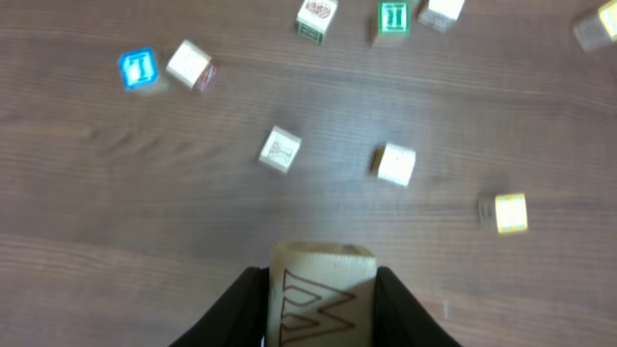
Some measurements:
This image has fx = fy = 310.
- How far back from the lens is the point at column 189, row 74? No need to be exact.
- 295 mm.
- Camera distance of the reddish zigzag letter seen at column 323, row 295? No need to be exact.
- Its depth is about 84 mm.
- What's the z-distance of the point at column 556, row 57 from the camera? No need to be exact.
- It's roughly 334 mm from the lens.
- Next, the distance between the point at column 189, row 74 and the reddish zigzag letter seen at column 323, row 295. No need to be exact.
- The distance is about 273 mm.
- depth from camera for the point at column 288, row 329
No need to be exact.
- That's 83 mm.
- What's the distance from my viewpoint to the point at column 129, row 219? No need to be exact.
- Roughly 321 mm.
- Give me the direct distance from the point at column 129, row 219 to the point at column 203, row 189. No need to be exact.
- It comes to 82 mm.
